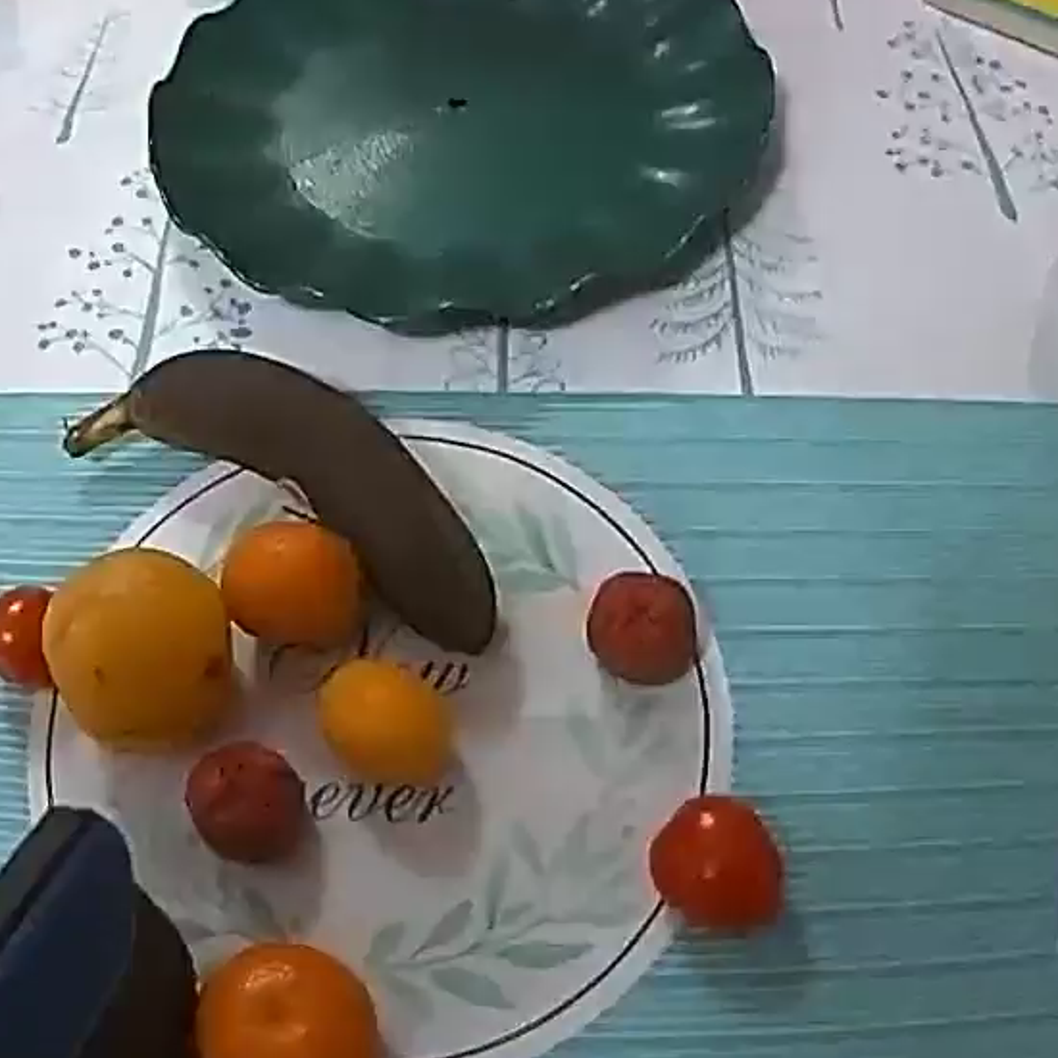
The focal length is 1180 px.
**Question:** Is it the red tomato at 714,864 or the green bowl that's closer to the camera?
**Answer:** The red tomato is in front.

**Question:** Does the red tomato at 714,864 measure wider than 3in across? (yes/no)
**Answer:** no

